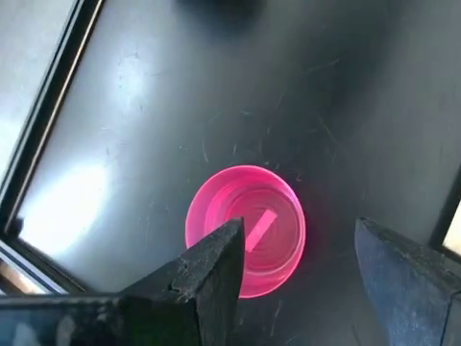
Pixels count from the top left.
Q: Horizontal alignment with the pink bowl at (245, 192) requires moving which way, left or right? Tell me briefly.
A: The pink bowl at (245, 192) lies to the gripper's left.
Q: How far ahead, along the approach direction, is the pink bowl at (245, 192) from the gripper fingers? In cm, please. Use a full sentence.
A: Looking down the gripper's axis, the fingertips are behind the pink bowl at (245, 192) by 21 cm.
